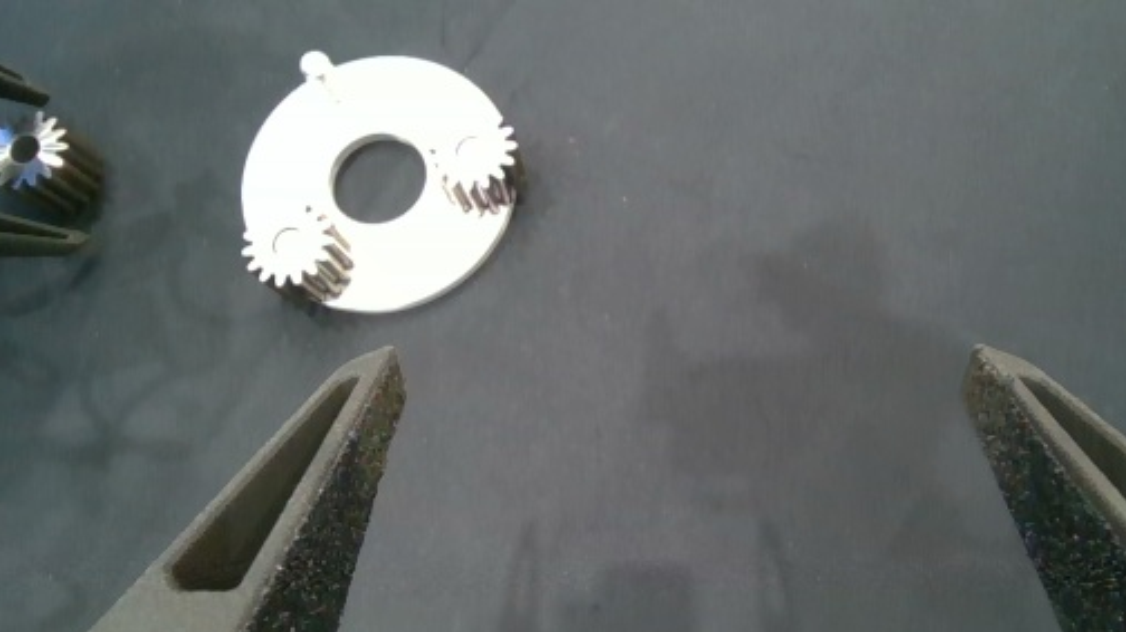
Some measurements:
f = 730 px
[INFO] the gear located at <479, 164> aperture needed: 3.7 cm
[INFO] the gear located at <479, 164> observed depth: 34.3 cm
